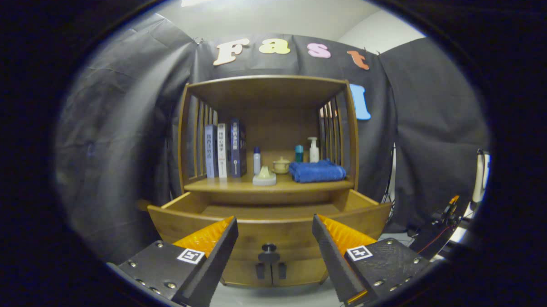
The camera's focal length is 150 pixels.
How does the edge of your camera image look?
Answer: Dark, with a rounded fisheye border
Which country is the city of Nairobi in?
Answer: Kenya
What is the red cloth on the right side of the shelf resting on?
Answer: The cloth on the right side of the shelf is blue, not red, and it rests on the wooden shelf.
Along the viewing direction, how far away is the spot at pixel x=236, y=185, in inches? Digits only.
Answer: 18.1
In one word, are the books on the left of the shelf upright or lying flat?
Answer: Upright
